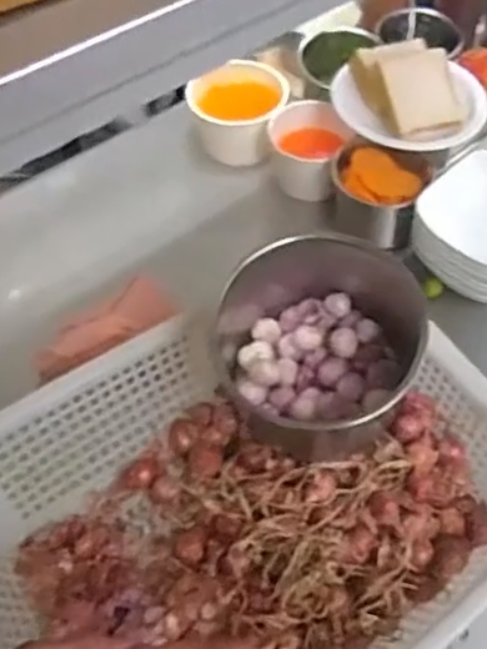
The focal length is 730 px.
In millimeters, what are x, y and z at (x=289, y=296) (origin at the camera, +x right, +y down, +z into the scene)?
(50, -29, 740)

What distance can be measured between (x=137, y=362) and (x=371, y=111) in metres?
0.414

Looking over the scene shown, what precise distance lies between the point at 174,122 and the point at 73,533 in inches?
20.88

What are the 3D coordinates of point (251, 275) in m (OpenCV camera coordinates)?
(0.013, -0.052, 0.766)

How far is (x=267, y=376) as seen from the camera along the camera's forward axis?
2.202 feet

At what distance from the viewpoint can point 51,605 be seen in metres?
0.653

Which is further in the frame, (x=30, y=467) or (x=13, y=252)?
(x=13, y=252)

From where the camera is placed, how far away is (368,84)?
0.848 metres

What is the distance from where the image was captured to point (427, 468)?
64.2 cm

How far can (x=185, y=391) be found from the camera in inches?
28.82

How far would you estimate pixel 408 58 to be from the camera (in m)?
0.814

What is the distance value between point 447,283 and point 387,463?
244 millimetres

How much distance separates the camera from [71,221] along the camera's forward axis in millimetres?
950

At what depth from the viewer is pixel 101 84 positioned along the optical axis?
215mm

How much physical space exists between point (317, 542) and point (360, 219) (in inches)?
15.82

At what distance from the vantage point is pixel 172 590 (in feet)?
2.090

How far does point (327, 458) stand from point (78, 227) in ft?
1.558

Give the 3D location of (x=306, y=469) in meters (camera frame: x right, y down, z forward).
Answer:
(0.059, 0.127, 0.650)

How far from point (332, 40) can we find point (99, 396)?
558mm
